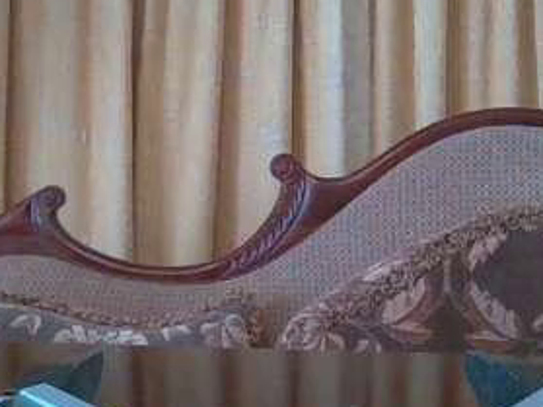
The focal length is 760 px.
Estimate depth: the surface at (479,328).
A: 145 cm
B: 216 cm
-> A
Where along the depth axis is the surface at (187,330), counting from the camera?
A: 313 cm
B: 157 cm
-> B
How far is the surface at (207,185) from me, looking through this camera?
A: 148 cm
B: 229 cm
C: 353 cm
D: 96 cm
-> B
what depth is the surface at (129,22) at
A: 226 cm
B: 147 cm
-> A
